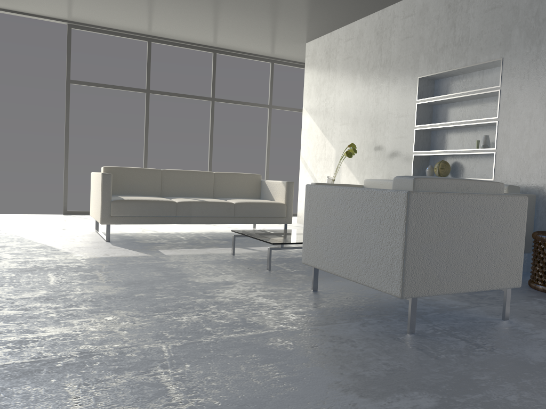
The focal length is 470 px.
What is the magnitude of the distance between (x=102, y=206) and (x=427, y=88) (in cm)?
327

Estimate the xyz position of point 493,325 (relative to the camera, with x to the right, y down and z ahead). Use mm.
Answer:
(1002, 549, 2149)

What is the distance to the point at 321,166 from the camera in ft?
20.1

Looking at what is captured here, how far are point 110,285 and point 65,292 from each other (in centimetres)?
24

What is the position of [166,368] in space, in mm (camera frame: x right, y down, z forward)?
(-339, 521, 1501)

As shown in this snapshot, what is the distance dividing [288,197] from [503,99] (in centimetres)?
213

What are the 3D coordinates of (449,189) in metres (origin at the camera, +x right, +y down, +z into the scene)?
(0.77, -0.07, 2.07)

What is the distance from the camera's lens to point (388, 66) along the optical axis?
5015 mm

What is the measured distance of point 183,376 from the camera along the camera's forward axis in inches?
57.0

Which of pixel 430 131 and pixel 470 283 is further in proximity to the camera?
pixel 430 131

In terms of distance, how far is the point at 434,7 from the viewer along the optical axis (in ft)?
14.6

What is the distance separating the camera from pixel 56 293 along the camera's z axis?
2.33 meters

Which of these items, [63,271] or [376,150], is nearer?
[63,271]

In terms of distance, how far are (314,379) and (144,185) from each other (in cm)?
365

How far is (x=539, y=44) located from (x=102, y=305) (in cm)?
350

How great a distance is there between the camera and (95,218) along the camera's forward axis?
431cm

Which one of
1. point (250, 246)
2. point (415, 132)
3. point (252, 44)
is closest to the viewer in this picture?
point (250, 246)

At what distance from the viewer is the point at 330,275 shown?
311cm

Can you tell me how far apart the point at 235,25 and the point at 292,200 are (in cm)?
252

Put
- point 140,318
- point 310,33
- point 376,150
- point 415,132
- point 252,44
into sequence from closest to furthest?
point 140,318
point 415,132
point 376,150
point 310,33
point 252,44

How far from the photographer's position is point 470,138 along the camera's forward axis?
432cm

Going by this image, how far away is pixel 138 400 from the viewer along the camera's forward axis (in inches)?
50.4

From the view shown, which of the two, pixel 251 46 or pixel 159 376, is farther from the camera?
pixel 251 46
